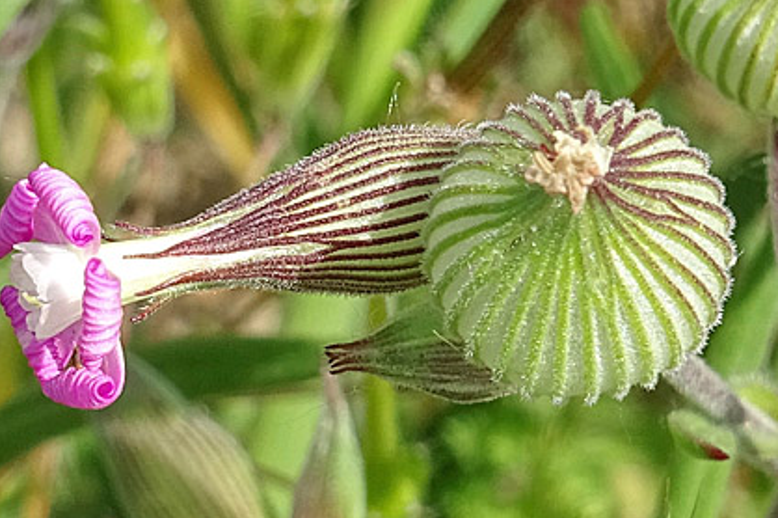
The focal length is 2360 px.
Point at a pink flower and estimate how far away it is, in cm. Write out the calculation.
Pixel: (213, 250)
Edge pixels: (4, 306), (455, 157)
Span in pixels = sqrt((455 - 4)**2 + (306 - 157)**2) = 475 px
Physical span ~ 1.7 cm
Distance = focal length * physical span / span in pixels = 2360 * 1.7 / 475 = 8.4 cm
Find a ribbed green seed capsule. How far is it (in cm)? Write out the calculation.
Pixel: (579, 248)
Edge pixels: (430, 211), (728, 286)
Span in pixels = sqrt((728 - 430)**2 + (286 - 211)**2) = 307 px
Physical span ~ 1.0 cm
Distance = focal length * physical span / span in pixels = 2360 * 1.0 / 307 = 7.7 cm
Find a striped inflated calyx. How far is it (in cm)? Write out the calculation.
Pixel: (321, 218)
Edge pixels: (142, 293), (455, 155)
Span in pixels = sqrt((455 - 142)**2 + (293 - 155)**2) = 342 px
Physical span ~ 1.2 cm
Distance = focal length * physical span / span in pixels = 2360 * 1.2 / 342 = 8.3 cm
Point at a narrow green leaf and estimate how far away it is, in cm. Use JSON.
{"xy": [168, 360], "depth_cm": 11.1}
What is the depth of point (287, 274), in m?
0.084
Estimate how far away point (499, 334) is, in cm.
7.8
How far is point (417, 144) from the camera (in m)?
0.084
